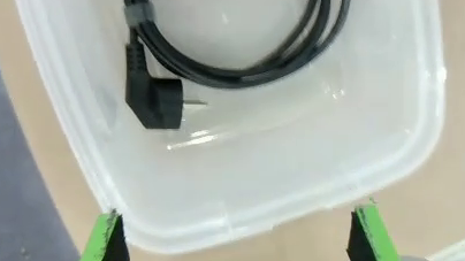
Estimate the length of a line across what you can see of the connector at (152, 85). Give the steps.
True size ≈ 3.8 cm
Edge pixels: (126, 85), (182, 85)
Apparent size = 182 - 126 = 56 px
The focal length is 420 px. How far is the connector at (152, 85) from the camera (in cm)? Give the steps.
Depth = focal length * true size / apparent size = 420 * 3.8 / 56 = 28.5 cm
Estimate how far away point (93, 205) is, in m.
0.333
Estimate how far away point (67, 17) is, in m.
0.272
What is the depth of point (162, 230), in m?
0.234
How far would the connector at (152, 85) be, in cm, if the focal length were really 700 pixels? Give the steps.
Depth = focal length * true size / apparent size = 700 * 3.8 / 56 = 47.5 cm
